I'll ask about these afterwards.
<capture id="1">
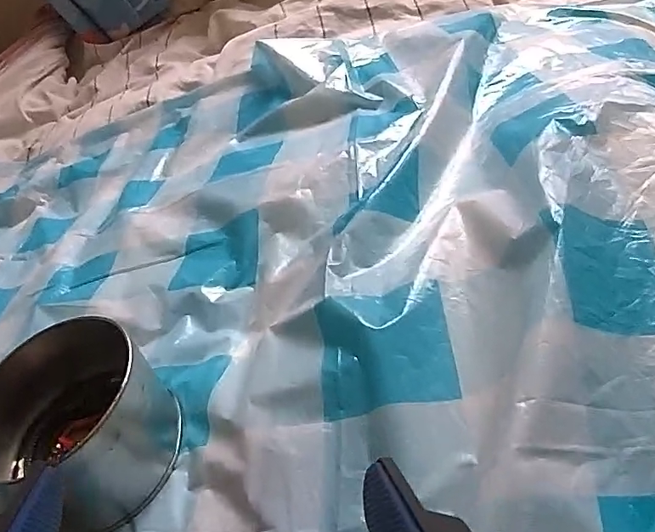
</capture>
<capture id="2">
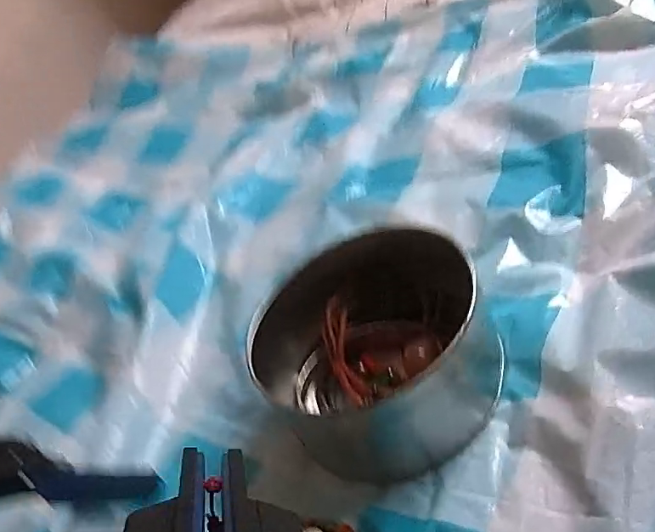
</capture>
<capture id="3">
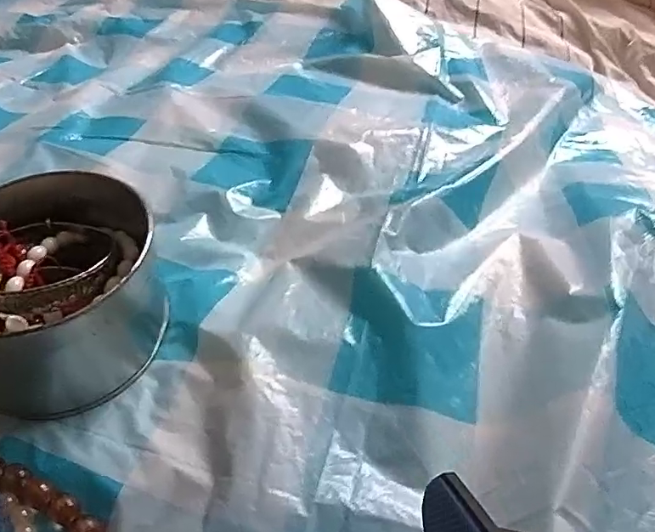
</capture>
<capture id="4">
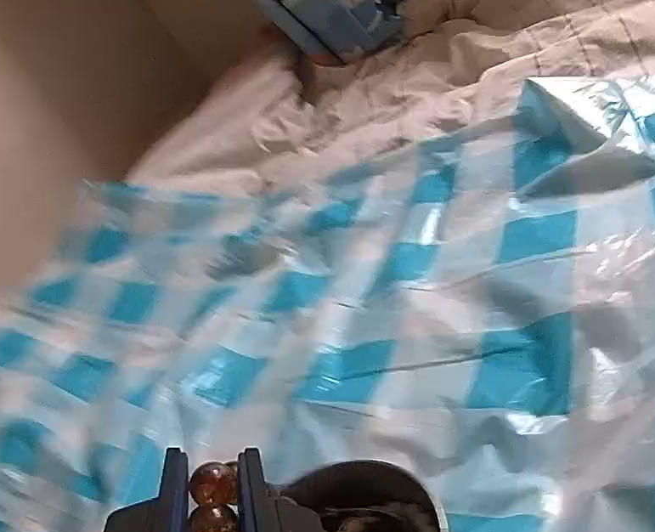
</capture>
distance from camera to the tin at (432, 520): 173 millimetres
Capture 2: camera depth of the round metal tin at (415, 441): 176 millimetres
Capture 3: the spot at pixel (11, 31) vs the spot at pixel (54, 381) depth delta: 293 millimetres
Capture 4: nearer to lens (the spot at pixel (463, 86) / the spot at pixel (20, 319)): The spot at pixel (20, 319)
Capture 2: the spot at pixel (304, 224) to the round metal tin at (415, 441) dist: 185 millimetres
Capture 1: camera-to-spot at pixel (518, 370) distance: 157 millimetres
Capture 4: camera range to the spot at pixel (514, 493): 200 millimetres
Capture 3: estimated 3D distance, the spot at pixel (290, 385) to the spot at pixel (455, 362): 60 millimetres
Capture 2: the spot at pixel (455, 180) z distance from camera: 301 millimetres
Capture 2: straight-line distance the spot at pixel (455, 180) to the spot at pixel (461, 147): 33 millimetres
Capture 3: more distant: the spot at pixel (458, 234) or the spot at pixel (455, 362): The spot at pixel (458, 234)
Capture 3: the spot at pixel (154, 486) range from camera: 150 millimetres
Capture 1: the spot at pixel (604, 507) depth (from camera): 122 millimetres
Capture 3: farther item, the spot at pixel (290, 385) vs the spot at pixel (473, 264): The spot at pixel (473, 264)
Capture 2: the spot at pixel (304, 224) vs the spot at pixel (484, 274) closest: The spot at pixel (484, 274)
